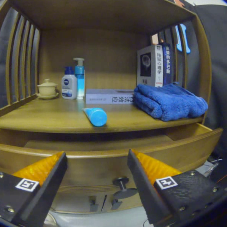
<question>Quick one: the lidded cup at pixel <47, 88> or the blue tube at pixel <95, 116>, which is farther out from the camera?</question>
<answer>The lidded cup.</answer>
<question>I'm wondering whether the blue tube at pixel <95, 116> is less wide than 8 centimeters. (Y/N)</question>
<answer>Y.</answer>
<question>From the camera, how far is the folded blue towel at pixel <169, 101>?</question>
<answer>About 24 centimeters.</answer>
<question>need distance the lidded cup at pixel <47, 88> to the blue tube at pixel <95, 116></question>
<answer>About 31 centimeters.</answer>
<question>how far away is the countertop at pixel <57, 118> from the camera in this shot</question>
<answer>About 25 centimeters.</answer>
